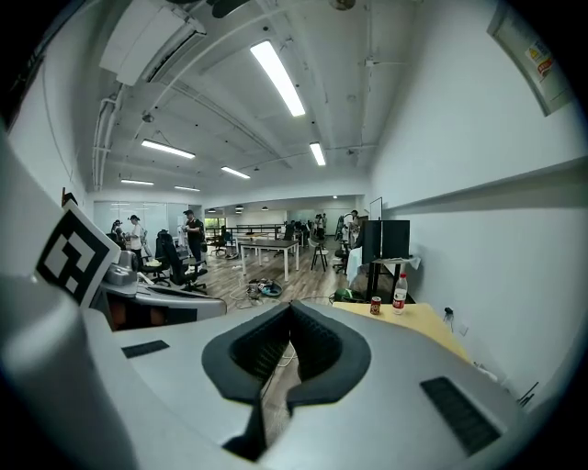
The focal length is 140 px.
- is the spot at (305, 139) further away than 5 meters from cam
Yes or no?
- no
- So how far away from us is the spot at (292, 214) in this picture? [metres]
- 5.7 meters
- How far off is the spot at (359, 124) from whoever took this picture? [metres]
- 2.4 meters
